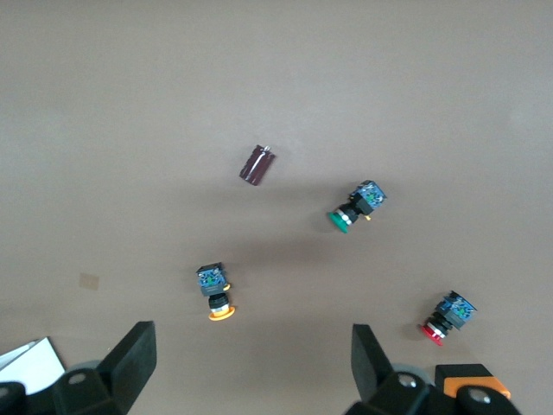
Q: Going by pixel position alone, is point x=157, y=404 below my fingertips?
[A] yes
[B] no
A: A
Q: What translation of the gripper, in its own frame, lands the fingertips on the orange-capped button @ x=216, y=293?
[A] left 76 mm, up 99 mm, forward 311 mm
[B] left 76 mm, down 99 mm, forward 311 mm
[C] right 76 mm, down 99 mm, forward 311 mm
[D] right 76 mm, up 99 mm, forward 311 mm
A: B
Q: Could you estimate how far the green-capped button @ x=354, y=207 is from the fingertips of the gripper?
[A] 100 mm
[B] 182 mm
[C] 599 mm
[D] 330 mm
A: D
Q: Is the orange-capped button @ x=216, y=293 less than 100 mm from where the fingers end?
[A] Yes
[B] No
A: B
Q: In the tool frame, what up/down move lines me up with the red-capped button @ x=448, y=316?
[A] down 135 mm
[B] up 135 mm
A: A
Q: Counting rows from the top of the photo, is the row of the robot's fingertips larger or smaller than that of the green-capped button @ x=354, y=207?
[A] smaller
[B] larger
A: B
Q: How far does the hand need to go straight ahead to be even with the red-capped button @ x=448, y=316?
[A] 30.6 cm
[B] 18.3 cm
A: A
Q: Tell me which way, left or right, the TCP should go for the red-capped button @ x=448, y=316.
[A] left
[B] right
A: B
